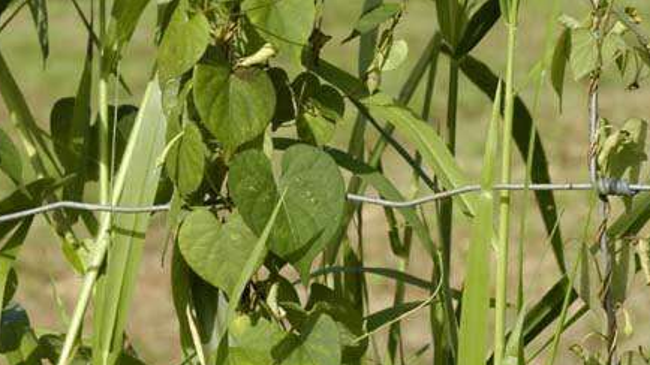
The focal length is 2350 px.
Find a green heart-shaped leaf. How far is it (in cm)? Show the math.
Pixel: (294, 196)
Endpoints: (240, 153), (333, 237)
Apparent size = √((333 − 240)² + (237 − 153)²) = 125 px
True size ≈ 5.5 cm
Depth = focal length × true size ÷ apparent size = 2350 × 5.5 ÷ 125 = 103.4 cm
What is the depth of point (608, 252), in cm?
105.2
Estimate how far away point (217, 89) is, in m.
1.037
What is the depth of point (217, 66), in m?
1.044
